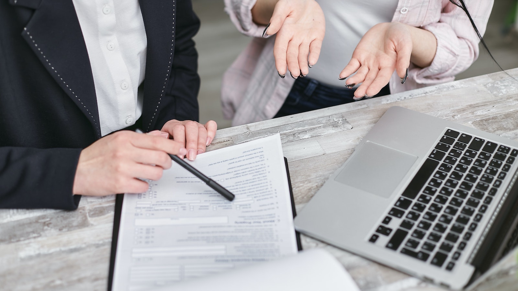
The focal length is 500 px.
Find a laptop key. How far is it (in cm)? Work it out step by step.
Position in the image: (421, 178)
Edges: (406, 197), (434, 160)
Apparent size = √((434 − 406)² + (197 − 160)²) = 46 px
Actual size ≈ 5.5 cm
Distance = focal length × actual size ÷ apparent size = 500 × 5.5 ÷ 46 = 59.8 cm
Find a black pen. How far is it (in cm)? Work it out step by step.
Position in the image: (200, 175)
Edges: (136, 129), (233, 199)
Apparent size = √((233 − 136)² + (199 − 129)²) = 120 px
Actual size ≈ 13.9 cm
Distance = focal length × actual size ÷ apparent size = 500 × 13.9 ÷ 120 = 57.9 cm
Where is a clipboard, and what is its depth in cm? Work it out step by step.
Position in the image: (117, 225)
Edges: (112, 239), (294, 200)
Apparent size = √((294 − 112)² + (239 − 200)²) = 186 px
Actual size ≈ 20.6 cm
Distance = focal length × actual size ÷ apparent size = 500 × 20.6 ÷ 186 = 55.4 cm
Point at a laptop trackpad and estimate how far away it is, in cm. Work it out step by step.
Position in the image: (376, 169)
Edges: (334, 178), (416, 159)
Apparent size = √((416 − 334)² + (178 − 159)²) = 84 px
Actual size ≈ 10.3 cm
Distance = focal length × actual size ÷ apparent size = 500 × 10.3 ÷ 84 = 61.3 cm
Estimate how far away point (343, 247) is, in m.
0.526
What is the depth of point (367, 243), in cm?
52.2
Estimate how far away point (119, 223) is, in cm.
55.7
